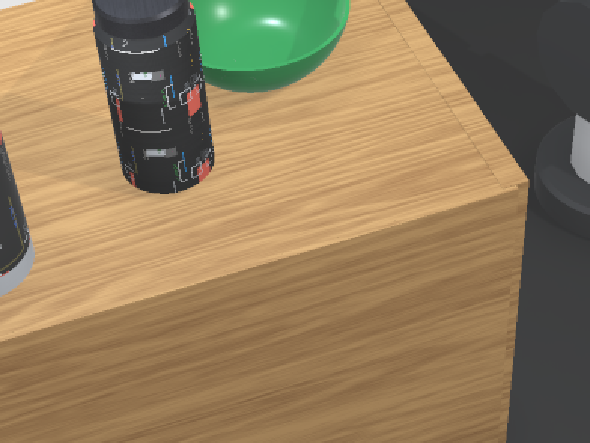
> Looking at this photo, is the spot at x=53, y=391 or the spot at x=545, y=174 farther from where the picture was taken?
spot at x=545, y=174
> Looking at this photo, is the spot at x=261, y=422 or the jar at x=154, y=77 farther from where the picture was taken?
spot at x=261, y=422
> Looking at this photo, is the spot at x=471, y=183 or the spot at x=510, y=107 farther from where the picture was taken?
spot at x=510, y=107
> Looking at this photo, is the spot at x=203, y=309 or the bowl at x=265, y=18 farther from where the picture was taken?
bowl at x=265, y=18
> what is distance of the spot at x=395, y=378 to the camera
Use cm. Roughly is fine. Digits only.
96
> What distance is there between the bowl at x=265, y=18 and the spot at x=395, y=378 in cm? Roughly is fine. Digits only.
27
